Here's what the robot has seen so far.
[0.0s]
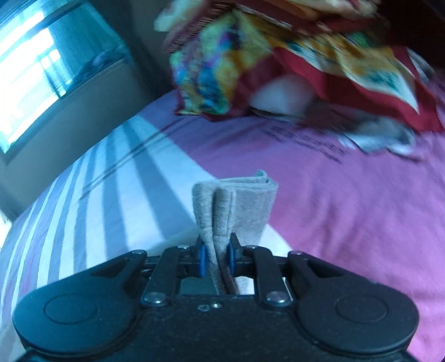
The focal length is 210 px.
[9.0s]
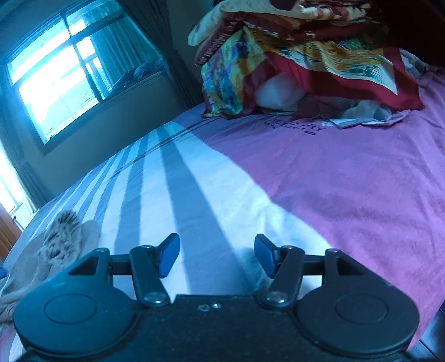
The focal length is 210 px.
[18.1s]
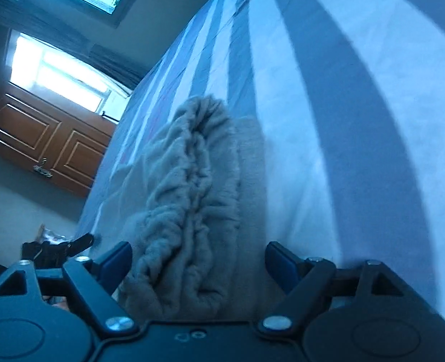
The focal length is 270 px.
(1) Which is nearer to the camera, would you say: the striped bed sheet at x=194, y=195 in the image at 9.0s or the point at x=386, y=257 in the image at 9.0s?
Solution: point at x=386, y=257 in the image at 9.0s
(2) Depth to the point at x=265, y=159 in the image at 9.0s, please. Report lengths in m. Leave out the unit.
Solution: 0.273
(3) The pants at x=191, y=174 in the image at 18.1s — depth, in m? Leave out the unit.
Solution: 0.141
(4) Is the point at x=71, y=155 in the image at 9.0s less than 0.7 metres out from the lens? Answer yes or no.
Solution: No
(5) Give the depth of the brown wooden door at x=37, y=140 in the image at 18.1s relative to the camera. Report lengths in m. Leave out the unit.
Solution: 2.032
